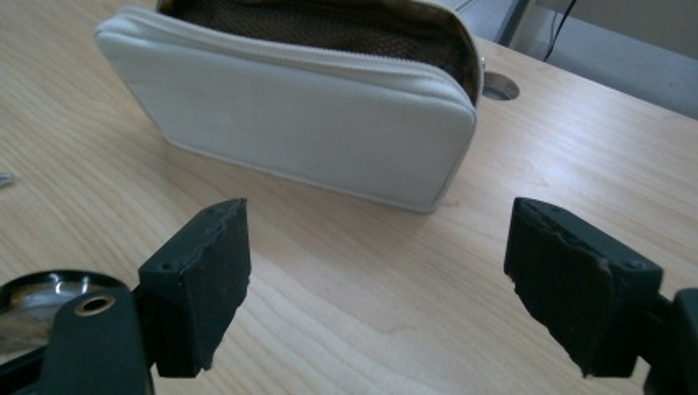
Where along the depth axis is point [651, 38], counting from the camera? I need it in centimetres. Digits only. -> 109.4
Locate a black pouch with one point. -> not in the image
Camera-to-point [313, 234] range? I need it in centimetres. Digits only. -> 22.5
Tell me the distance from the viewpoint to the pouch at [288, 106]. I need it in centimetres. Digits only. -> 18.9
